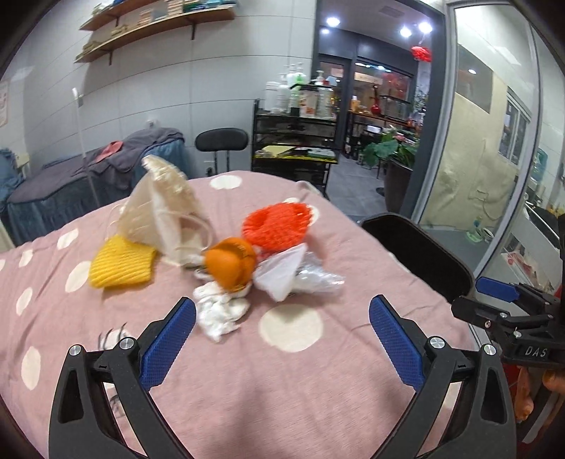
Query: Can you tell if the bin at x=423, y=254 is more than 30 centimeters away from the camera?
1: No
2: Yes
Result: 2
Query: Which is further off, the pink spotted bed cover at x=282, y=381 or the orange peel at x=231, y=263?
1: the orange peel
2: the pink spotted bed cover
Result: 1
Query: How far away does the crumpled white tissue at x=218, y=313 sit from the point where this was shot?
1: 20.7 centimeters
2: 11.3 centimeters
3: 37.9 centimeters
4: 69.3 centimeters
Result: 1
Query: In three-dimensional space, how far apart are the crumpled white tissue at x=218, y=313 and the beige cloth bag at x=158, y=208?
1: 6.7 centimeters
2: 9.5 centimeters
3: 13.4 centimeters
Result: 3
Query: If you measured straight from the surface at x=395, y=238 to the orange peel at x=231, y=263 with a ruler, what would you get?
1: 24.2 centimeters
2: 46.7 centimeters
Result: 2
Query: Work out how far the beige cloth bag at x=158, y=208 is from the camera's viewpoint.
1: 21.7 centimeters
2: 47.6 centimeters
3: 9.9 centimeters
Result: 1
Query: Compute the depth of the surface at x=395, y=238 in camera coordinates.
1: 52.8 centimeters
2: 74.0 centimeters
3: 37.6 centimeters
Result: 1
